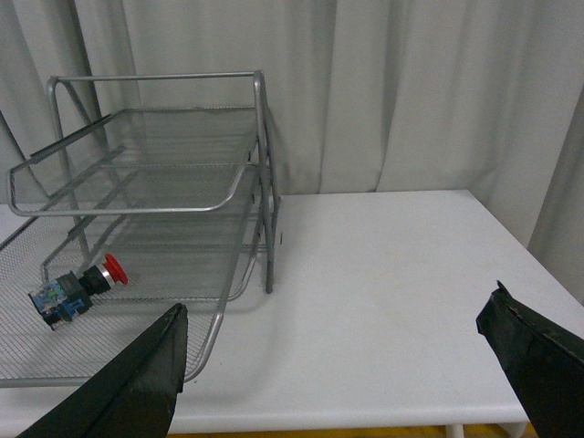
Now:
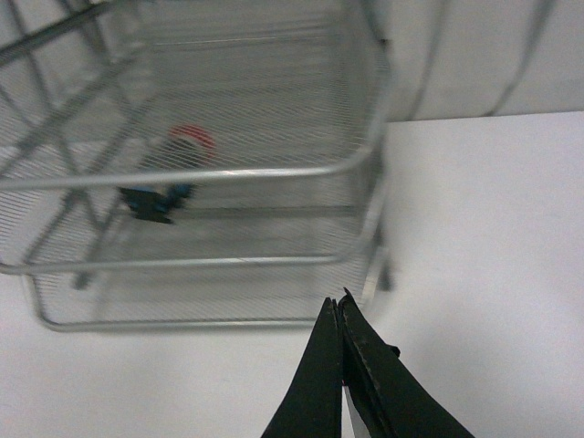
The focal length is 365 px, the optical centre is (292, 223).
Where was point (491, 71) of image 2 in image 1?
[364, 162]
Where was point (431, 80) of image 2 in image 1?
[325, 166]
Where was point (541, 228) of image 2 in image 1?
[379, 262]
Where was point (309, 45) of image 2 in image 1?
[242, 139]
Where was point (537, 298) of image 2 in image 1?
[359, 300]
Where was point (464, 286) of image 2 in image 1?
[318, 293]
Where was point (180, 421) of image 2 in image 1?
hidden
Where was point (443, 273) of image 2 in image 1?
[308, 285]
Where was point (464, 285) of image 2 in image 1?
[318, 292]
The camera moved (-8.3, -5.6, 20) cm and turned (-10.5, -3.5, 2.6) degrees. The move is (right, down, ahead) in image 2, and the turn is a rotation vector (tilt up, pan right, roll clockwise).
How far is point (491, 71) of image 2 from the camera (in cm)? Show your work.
Match in image 1: (364, 162)
Lens distortion: small
Without the rotation = (364, 162) rotated by (10.5, 3.5, -2.6) degrees = (387, 85)
Parallax in x = 387 − 491 = -104 px
Pixels from centre = 387 − 292 = 95 px
Depth = (focal length × move right − pixels from centre × move ahead) / parallax = (365 × (-8.3) − 95 × 20) / (-104) = (-3029.5 − 1900) / (-104) = -4929.5 / (-104) = 47.4 cm
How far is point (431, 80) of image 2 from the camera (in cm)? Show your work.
Match in image 1: (325, 166)
Lens distortion: small
Without the rotation = (325, 166) rotated by (10.5, 3.5, -2.6) degrees = (345, 92)
Parallax in x = 345 − 431 = -86 px
Pixels from centre = 345 − 292 = 53 px
Depth = (focal length × move right − pixels from centre × move ahead) / parallax = (365 × (-8.3) − 53 × 20) / (-86) = (-3029.5 − 1060) / (-86) = -4089.5 / (-86) = 47.6 cm
